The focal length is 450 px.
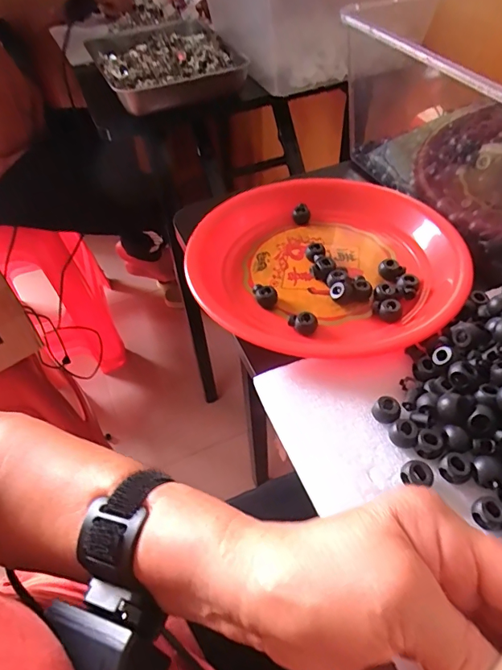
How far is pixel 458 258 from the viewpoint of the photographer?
0.354 metres

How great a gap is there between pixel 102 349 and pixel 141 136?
627 millimetres

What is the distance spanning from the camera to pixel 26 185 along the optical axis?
0.810 metres

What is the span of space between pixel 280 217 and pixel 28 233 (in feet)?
2.226

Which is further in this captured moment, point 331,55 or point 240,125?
point 240,125

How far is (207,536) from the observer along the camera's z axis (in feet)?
0.672

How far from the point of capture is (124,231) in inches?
39.98

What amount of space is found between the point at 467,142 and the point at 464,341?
254 millimetres

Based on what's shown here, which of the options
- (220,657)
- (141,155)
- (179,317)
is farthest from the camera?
(179,317)

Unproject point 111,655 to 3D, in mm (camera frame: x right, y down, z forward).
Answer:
(-64, 146, 206)

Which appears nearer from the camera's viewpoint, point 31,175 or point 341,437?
point 341,437

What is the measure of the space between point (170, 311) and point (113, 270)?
9.42 inches

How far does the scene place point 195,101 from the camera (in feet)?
2.085

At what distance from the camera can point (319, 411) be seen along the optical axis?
0.989 feet

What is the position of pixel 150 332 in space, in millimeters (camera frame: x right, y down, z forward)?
(-319, -6, 1436)

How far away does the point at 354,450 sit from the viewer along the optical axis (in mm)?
281

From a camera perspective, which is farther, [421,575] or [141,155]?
[141,155]

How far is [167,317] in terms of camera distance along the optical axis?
4.646 feet

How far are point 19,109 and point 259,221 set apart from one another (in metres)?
0.537

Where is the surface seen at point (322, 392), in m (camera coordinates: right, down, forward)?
(0.049, 0.040, 0.311)

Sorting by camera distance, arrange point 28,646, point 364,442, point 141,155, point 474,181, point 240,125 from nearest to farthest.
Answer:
1. point 28,646
2. point 364,442
3. point 474,181
4. point 141,155
5. point 240,125

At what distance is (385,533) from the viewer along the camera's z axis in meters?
0.173

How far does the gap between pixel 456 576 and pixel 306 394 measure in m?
0.153
